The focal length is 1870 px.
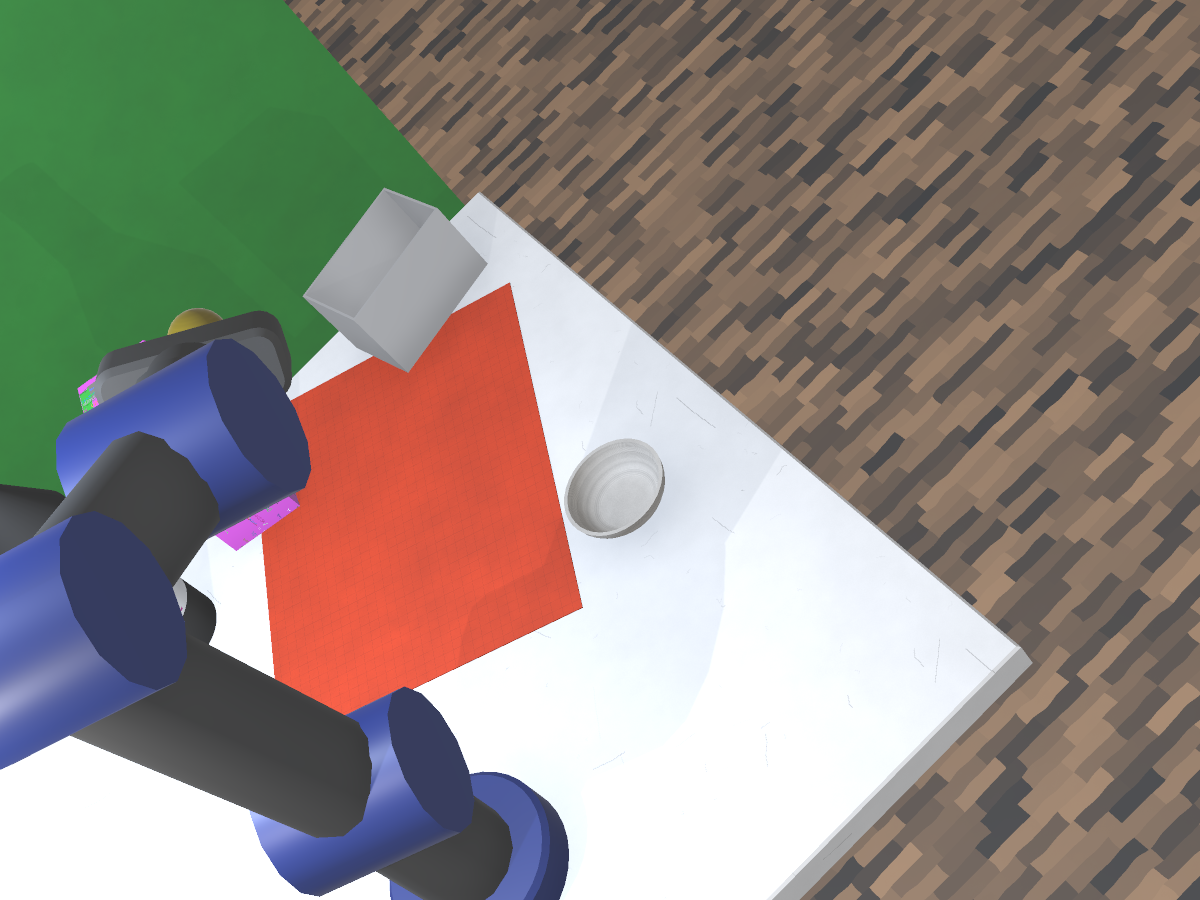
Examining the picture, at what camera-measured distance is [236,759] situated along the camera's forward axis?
3.453 feet

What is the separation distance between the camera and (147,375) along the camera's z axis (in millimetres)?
1138

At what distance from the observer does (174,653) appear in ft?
3.187

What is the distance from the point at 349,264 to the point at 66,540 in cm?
74.7

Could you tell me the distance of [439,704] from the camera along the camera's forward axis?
142.8cm

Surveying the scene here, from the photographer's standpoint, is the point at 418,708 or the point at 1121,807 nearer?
the point at 418,708

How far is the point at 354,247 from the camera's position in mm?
1643

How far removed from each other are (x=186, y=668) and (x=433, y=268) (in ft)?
2.199

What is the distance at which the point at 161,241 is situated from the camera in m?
1.957

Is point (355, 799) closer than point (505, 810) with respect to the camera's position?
Yes

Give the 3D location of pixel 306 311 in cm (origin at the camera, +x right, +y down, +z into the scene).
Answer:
(-32.9, -15.5, 210.2)

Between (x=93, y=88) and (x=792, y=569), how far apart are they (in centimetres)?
91.5

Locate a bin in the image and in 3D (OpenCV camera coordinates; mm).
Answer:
(405,288), at (-166, -138, 1601)

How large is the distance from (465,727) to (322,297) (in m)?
0.436

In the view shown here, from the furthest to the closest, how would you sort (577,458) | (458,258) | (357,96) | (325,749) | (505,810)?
(357,96) → (458,258) → (577,458) → (505,810) → (325,749)

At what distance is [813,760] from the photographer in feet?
4.093

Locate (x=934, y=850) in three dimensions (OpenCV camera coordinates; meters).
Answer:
(0.330, 0.395, 1.847)

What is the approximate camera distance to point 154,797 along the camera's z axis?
1523mm
